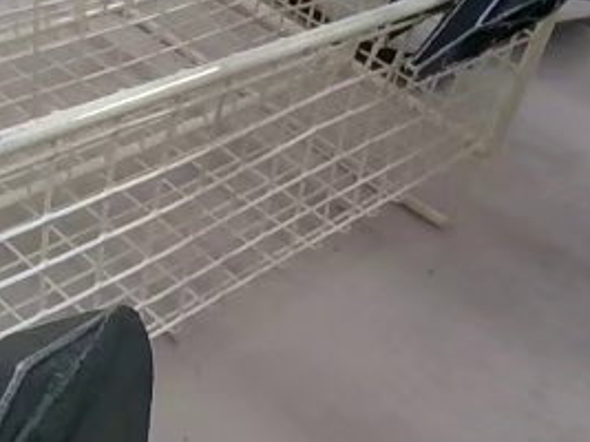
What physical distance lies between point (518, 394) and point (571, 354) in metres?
0.03

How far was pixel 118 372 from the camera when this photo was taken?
0.08m

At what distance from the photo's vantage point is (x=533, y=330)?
0.883ft

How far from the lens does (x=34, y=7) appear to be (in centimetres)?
35.3

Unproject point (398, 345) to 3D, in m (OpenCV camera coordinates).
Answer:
(0.031, 0.036, 0.253)

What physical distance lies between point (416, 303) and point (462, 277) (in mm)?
22

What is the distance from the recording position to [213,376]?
231 millimetres

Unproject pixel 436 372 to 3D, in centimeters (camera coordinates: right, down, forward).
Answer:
(4.1, 4.3, 24.8)

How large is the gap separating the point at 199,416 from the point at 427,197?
0.415ft

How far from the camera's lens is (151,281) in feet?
0.84

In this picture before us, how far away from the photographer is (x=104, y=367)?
8.0 cm

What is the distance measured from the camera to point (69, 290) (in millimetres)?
253

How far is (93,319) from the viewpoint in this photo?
0.281 ft

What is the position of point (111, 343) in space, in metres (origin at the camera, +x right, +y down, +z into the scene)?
(-0.017, 0.011, 0.083)

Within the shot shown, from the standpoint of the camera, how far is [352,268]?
27.4 centimetres

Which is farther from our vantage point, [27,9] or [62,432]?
[27,9]

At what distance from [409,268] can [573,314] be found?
0.180ft

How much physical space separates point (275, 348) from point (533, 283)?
9.5 cm
